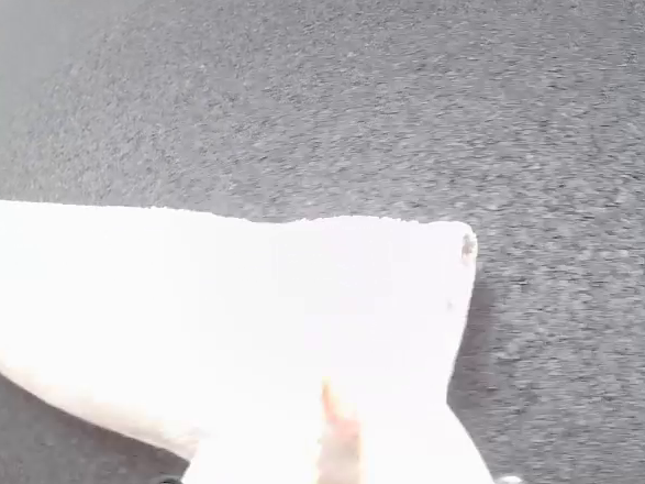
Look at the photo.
[request] Need the closer of the point at column 562, row 69 and the point at column 60, row 31 to the camera. Format: JSON
[reply] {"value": "point at column 562, row 69"}
[request] Tell me if the point at column 538, row 243 is farther away than the point at column 238, row 34. Format: JSON
[reply] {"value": false}
[request] Can you tell how far the point at column 443, row 211 is from the camera? (Unit: centimetres) Round it. Format: JSON
[reply] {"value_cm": 22}
[request] What distance separates the point at column 471, row 277 from the camera? (Unit: centimetres) Round it. Format: JSON
[reply] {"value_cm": 19}
